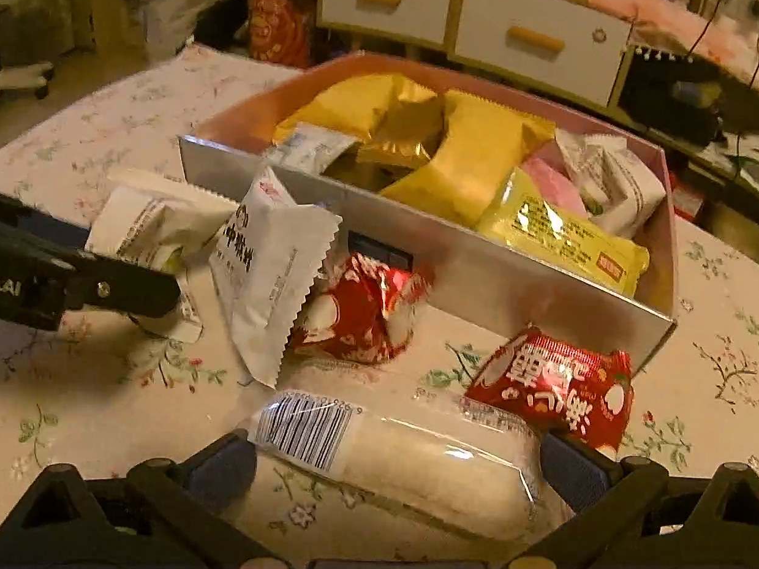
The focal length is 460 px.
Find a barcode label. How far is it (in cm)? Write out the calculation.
Position in the image: (303, 426)
Edge pixels: (265, 408), (342, 440)
Apparent size = sqrt((342 - 265)^2 + (440 - 408)^2) = 83 px
Actual size ≈ 2.6 cm
Depth = focal length * actual size / apparent size = 460 * 2.6 / 83 = 14.4 cm
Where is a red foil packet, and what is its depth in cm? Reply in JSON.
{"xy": [558, 384], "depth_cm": 14.6}
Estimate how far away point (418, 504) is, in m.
0.133
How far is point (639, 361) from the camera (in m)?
0.172
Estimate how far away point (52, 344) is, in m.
0.172
